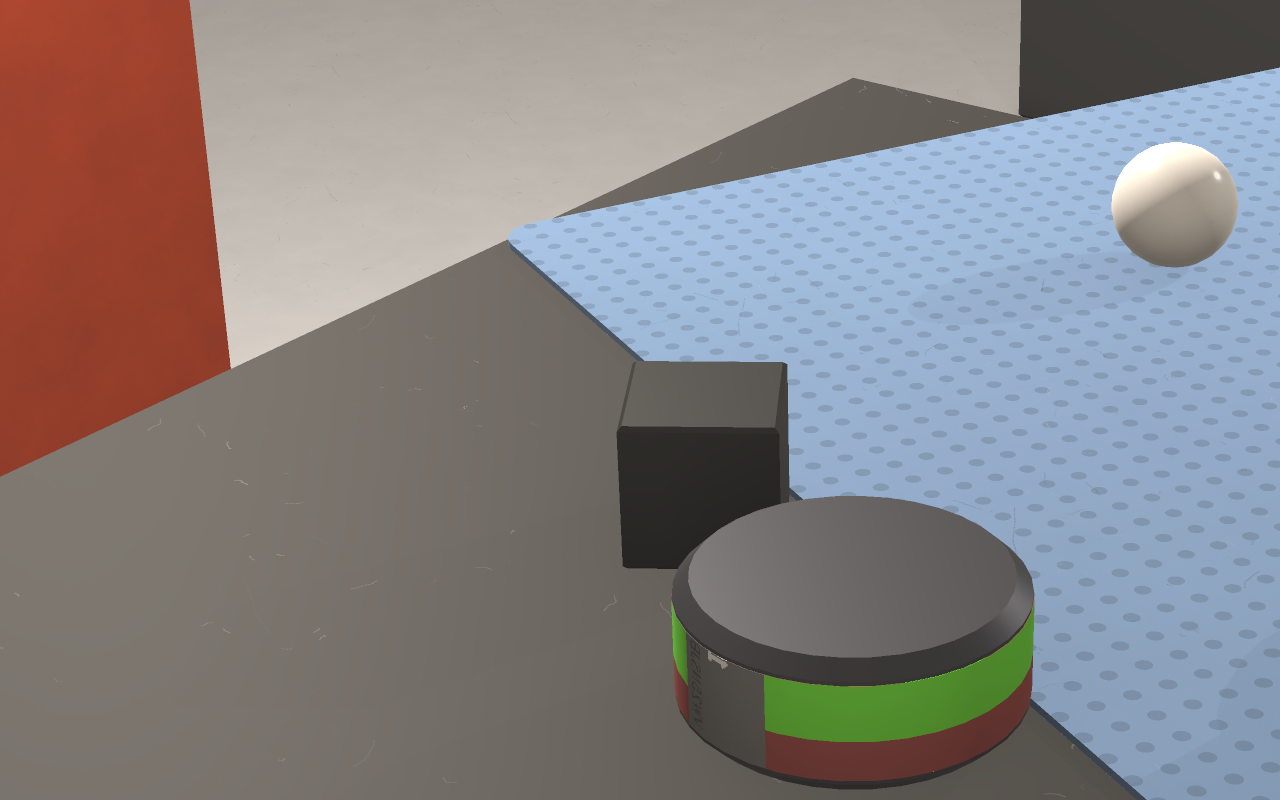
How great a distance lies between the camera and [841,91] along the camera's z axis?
1.064 metres

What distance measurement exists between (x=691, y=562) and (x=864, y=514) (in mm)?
47

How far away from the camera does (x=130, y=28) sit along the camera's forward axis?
190.9 centimetres

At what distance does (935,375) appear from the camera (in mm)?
829

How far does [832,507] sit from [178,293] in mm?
1381

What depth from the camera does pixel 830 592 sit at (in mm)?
645

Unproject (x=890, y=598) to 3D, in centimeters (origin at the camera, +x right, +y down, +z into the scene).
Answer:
(5.8, 4.6, 64.2)

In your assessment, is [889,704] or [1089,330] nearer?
[889,704]

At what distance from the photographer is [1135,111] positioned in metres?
1.026

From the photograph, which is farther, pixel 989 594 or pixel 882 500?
pixel 882 500

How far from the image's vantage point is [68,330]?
1936mm

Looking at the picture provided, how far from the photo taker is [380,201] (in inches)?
122.97

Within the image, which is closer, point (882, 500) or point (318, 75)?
point (882, 500)

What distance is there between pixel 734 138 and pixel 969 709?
0.429 meters

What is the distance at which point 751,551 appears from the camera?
0.664 meters

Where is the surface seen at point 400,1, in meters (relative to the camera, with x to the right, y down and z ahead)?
(-0.326, -0.542, 3.786)

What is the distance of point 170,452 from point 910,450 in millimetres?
214

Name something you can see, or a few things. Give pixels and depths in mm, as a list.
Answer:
- ball (1175,205): 870 mm
